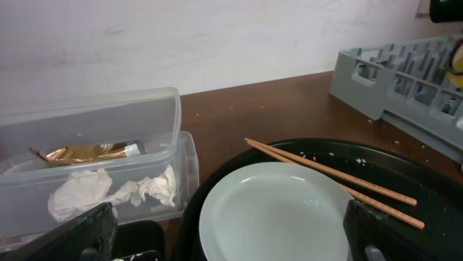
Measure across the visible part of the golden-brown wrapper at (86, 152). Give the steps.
Actual span: about 16.6 cm
Endpoints: (38, 157), (144, 148)
Span in the image = sqrt((144 - 38)^2 + (157 - 148)^2) = 106 px
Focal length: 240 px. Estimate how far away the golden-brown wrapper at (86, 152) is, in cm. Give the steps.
Distance = focal length * actual span / span in the image = 240 * 16.6 / 106 = 37.6 cm
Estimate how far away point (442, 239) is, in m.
0.255
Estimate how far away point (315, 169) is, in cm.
35.5
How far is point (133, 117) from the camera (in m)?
0.398
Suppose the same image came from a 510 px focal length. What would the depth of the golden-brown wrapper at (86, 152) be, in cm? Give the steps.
Distance = focal length * actual span / span in the image = 510 * 16.6 / 106 = 79.9 cm
